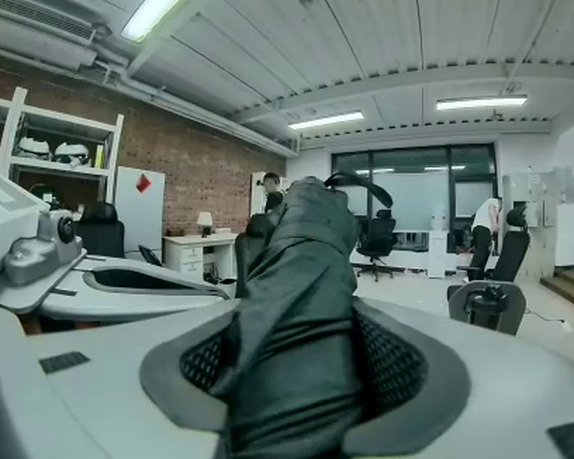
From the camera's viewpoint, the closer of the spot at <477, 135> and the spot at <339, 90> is the spot at <339, 90>.
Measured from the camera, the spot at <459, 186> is 3.42 meters away.
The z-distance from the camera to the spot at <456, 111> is 2.62 meters.
